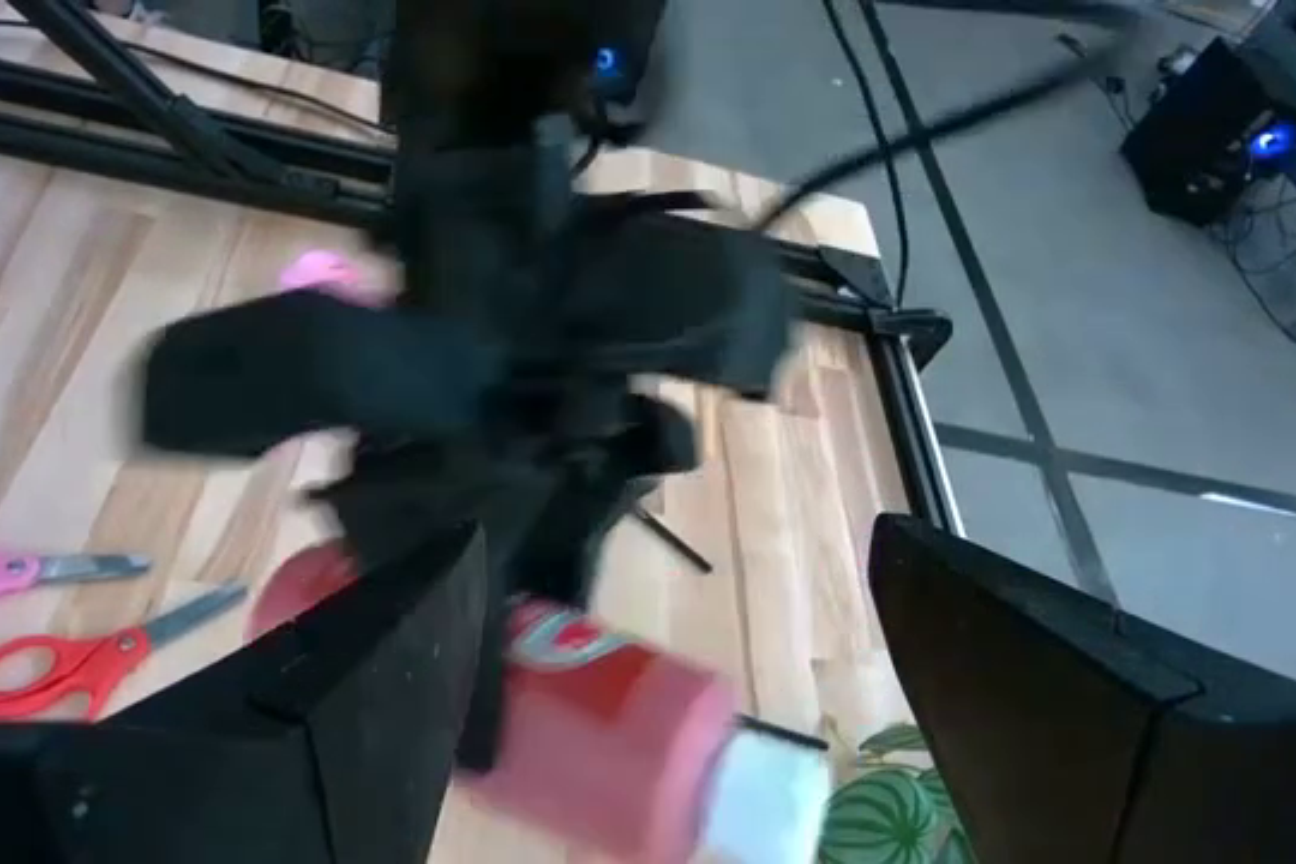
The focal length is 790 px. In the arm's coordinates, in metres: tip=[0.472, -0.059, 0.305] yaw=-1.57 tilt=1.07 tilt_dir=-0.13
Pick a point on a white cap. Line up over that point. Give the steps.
White cap: at (766, 795)
Going straight down, the gripper lands at: (572, 760)
Offset right in the picture ≈ 0.042 m
Offset up in the picture ≈ -0.008 m
Picture right, in the arm's axes = (cos(yaw), sin(yaw)) = (cos(-1.57), sin(-1.57)) = (0.001, -1.000)
Picture up, in the arm's axes = (-sin(yaw), cos(yaw)) = (1.000, 0.001)
Move = offset right · picture right + offset up · picture up = 0.042 · (0.001, -1.000) + (-0.008) · (1.000, 0.001) = (-0.008, -0.042) m
Goal = tip + move = (0.472, -0.059) + (-0.008, -0.042) = (0.464, -0.101) m
Distance to move = √((-0.008)² + (-0.042)²) = 0.043 m
Lined up before moving (within 0.02 m)? 0.043 ≥ 0.02, so no
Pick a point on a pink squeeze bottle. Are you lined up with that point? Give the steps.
Pink squeeze bottle: at (634, 769)
Going straight down, the gripper lands at: (572, 760)
Offset right in the picture ≈ 0.013 m
Offset up in the picture ≈ -0.003 m
Picture right, in the arm's axes = (cos(yaw), sin(yaw)) = (cos(-1.57), sin(-1.57)) = (0.001, -1.000)
Picture up, in the arm's axes = (-sin(yaw), cos(yaw)) = (1.000, 0.001)
Move = offset right · picture right + offset up · picture up = 0.013 · (0.001, -1.000) + (-0.003) · (1.000, 0.001) = (-0.003, -0.013) m
Goal = tip + move = (0.472, -0.059) + (-0.003, -0.013) = (0.469, -0.072) m
Distance to move = √((-0.003)² + (-0.013)²) = 0.013 m
Lined up (within 0.02 m)? 0.013 < 0.02, so yes
